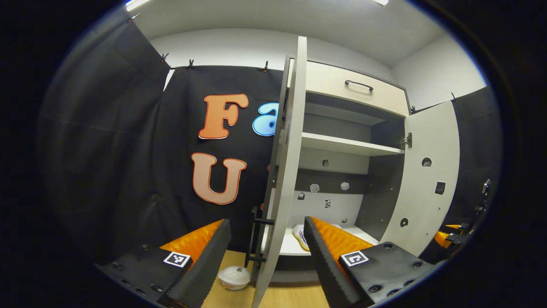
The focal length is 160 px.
The distance from the camera to the spot at pixel (147, 164) is 69.2 centimeters.
The vector from the spot at pixel (191, 43) to the spot at pixel (245, 187) has a length of 172.1 centimeters.
From the lens, the spot at pixel (191, 43) is about 106.6 centimeters away.
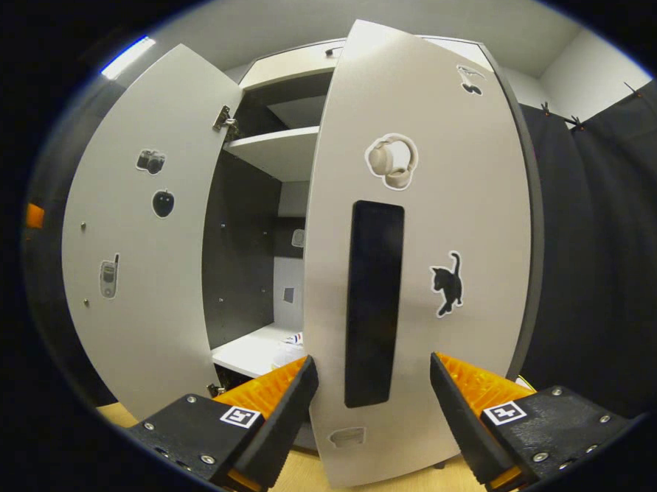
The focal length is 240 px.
The distance from the camera to the spot at pixel (211, 208) is 37.9 centimeters.
The vector from the spot at pixel (435, 146) to the spot at pixel (441, 274) has a length of 11.2 centimeters.
From the lens, the spot at pixel (213, 403) is about 6.9 centimeters away.
